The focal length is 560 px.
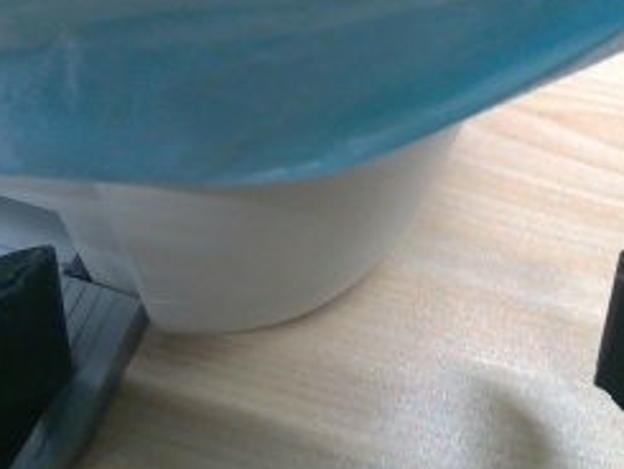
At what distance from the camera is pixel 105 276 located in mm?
91

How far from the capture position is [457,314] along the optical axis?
0.400 ft

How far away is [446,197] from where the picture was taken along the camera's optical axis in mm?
139

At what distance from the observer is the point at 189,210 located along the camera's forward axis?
0.07m

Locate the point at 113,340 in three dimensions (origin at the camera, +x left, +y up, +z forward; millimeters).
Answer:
(33, -18, 91)

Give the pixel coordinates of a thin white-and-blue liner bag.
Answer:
(253, 75)

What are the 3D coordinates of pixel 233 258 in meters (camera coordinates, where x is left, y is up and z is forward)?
(0.012, -0.004, 0.086)

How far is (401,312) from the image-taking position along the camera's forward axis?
0.395 feet

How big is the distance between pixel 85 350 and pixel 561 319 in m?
0.10

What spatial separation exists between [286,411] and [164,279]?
43 mm

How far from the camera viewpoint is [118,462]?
0.319 feet

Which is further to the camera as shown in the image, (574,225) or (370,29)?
(574,225)

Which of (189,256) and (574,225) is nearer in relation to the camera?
(189,256)

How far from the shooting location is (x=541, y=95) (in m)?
0.16

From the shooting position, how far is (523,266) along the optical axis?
131mm

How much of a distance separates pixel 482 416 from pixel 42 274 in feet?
0.28

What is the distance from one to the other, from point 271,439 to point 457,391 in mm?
38

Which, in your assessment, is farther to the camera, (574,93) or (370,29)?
(574,93)
